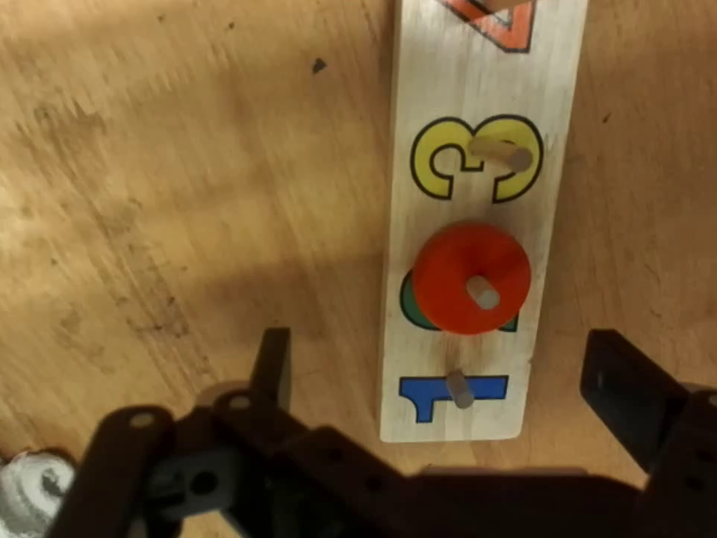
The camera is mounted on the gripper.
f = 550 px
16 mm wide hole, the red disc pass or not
No
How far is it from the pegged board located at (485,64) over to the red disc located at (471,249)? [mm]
Best guess: 54 mm.
